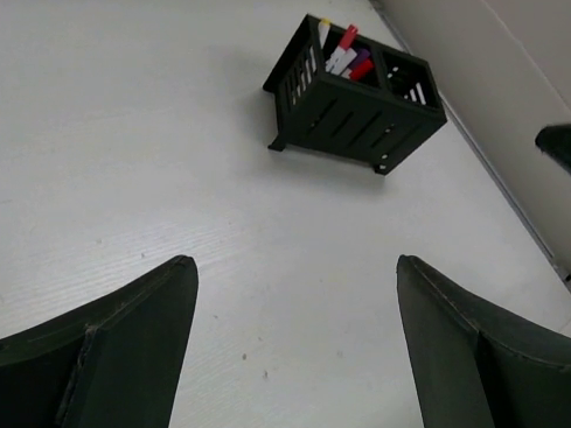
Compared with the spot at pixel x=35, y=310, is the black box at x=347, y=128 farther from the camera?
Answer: Yep
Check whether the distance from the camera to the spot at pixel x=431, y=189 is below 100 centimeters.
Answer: Yep
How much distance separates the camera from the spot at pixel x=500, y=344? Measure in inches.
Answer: Approx. 2.8 inches
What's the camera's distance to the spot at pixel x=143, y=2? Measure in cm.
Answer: Approx. 60.0 centimeters
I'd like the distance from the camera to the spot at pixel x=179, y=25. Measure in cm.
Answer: Approx. 61.1 centimeters
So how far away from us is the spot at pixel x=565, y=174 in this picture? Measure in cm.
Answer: Approx. 74.8 centimeters
